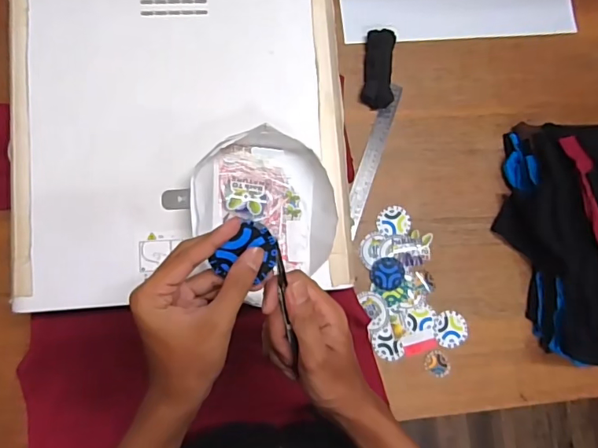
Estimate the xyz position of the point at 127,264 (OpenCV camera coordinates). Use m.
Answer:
(-0.200, 0.047, 0.553)

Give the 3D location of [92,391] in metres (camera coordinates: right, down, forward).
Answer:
(-0.283, 0.230, 0.644)

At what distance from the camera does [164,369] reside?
0.353m

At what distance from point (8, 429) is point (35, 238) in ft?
1.119

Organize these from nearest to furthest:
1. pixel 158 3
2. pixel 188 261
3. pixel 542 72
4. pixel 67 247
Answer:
pixel 188 261 → pixel 67 247 → pixel 158 3 → pixel 542 72

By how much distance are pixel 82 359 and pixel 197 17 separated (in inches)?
18.61

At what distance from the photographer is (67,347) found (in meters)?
0.624

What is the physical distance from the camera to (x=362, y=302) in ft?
2.413

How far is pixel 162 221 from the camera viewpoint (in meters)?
0.567

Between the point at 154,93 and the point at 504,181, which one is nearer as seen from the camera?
the point at 154,93

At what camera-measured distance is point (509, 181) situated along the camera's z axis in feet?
2.582

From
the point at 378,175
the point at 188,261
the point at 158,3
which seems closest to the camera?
the point at 188,261

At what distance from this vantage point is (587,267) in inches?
26.68

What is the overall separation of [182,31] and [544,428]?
1.602 metres

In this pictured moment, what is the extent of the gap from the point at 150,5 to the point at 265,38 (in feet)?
0.492

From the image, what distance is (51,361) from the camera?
629 millimetres

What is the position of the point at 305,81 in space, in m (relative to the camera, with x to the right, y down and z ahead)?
(0.008, -0.182, 0.612)

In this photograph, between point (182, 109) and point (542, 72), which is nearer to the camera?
point (182, 109)

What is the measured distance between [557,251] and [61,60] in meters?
0.724

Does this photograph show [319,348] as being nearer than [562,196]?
Yes

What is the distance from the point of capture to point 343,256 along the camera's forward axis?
0.591m

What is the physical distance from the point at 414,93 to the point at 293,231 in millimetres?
390

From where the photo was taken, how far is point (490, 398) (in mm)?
747
